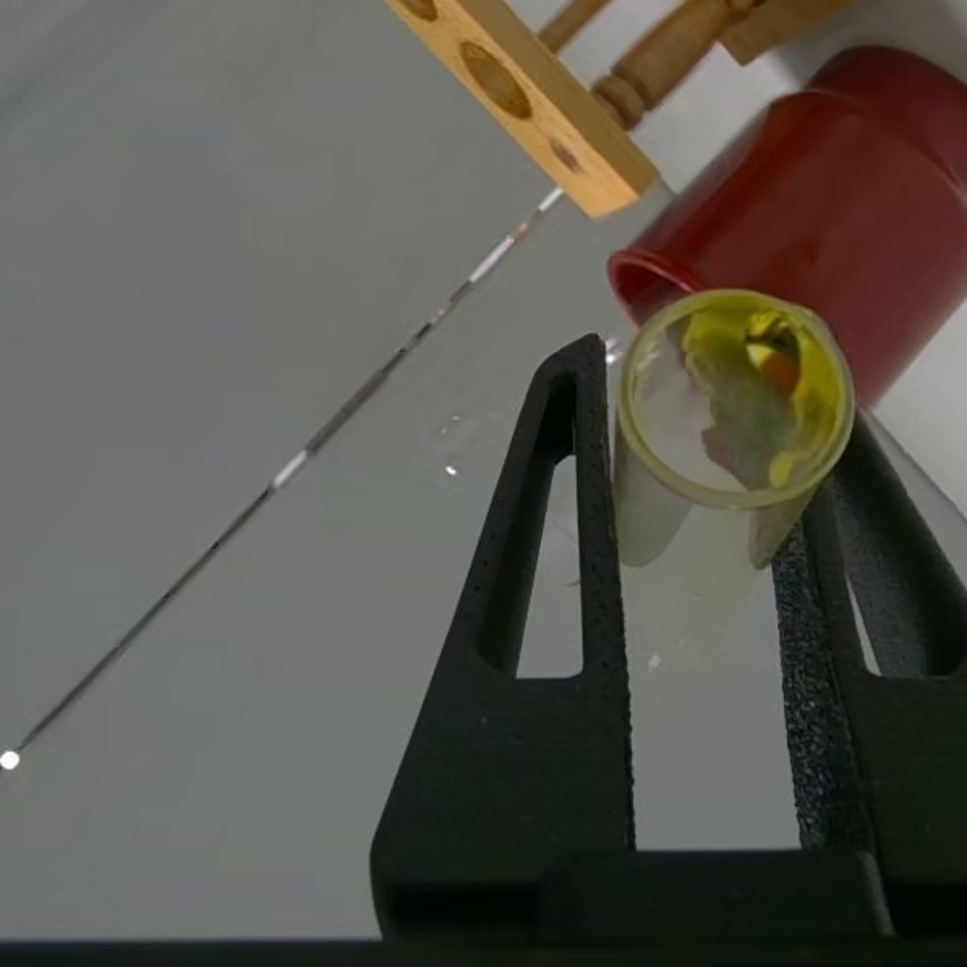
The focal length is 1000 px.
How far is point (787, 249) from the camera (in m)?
0.240
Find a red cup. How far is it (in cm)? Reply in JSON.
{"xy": [847, 208], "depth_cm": 24.3}
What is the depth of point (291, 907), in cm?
44.3
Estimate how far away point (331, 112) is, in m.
0.414
